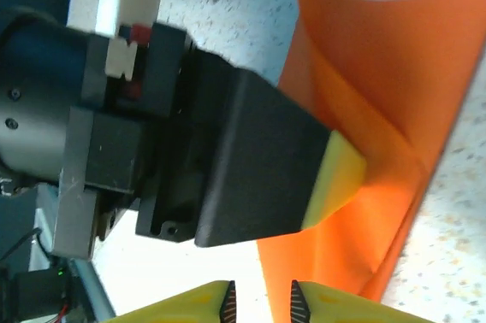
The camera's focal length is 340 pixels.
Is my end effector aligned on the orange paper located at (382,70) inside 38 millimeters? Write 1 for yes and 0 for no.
0
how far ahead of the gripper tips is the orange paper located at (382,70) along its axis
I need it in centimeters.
approximately 7.5 centimeters
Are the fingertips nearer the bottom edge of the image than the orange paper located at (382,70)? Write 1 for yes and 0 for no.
1
